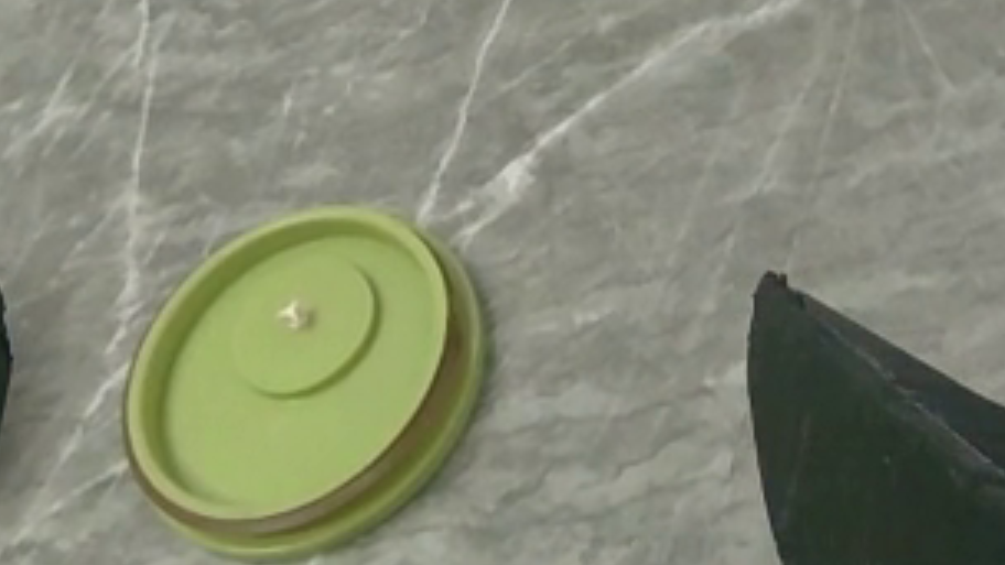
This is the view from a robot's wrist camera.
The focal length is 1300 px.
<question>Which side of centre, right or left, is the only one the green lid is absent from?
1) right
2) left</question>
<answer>1</answer>
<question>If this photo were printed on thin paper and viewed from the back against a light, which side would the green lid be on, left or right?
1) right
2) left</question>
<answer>1</answer>
